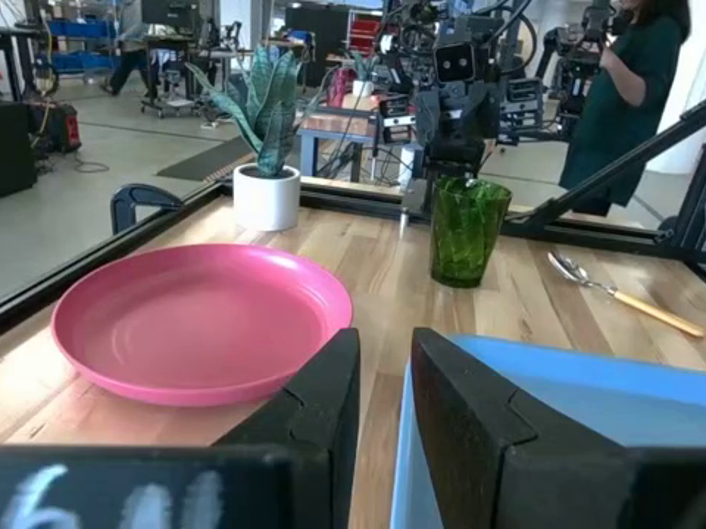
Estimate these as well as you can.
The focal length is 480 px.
1. In this image, is the plate at [191, 318] less than 10 inches from the tips of the fingers? (yes/no)
no
2. Lateral offset direction of the cup at [465, 232] relative to the TCP: left or right? Answer in a sentence.
To bring the tool in line with the cup at [465, 232], nudge it right.
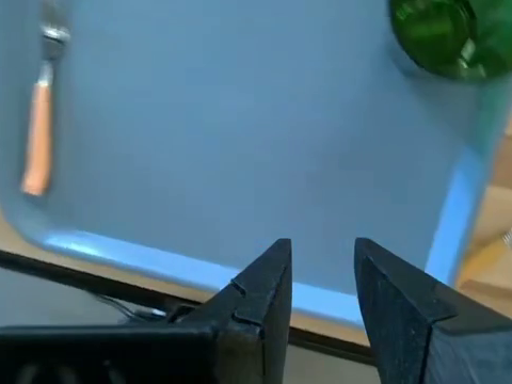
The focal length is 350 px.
3. In this image, is the green cup at [476, 31] less than 3 inches from the tips of the fingers? (yes/no)
no
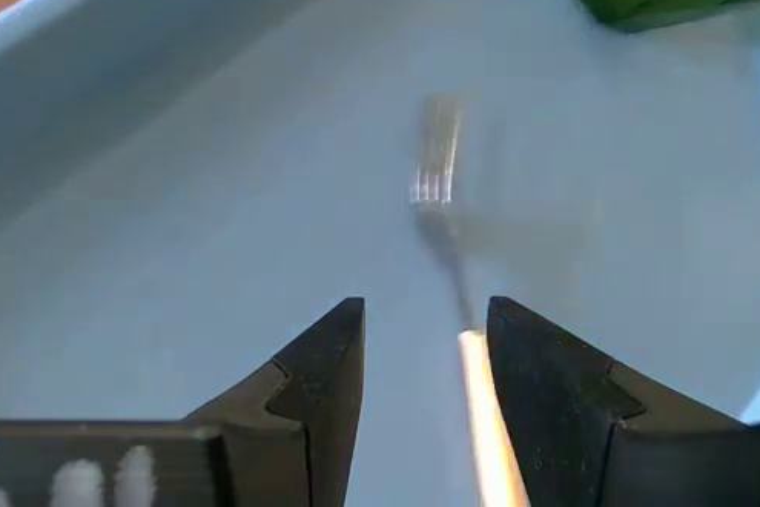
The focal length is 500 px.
4. In this image, is the fork at [432, 169] less than 6.2 inches from the tips of the fingers? (yes/no)
yes
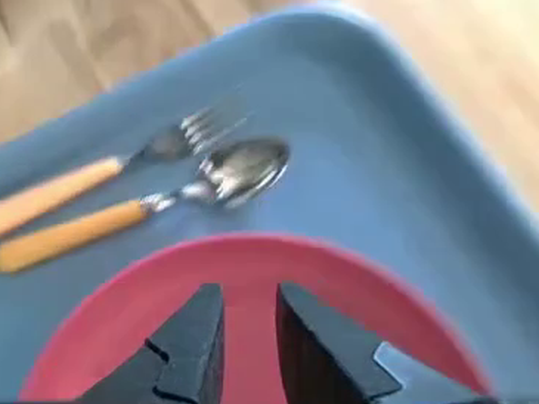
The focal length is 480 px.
5. In this image, is the fork less than 10 inches from the tips of the fingers? (yes/no)
yes
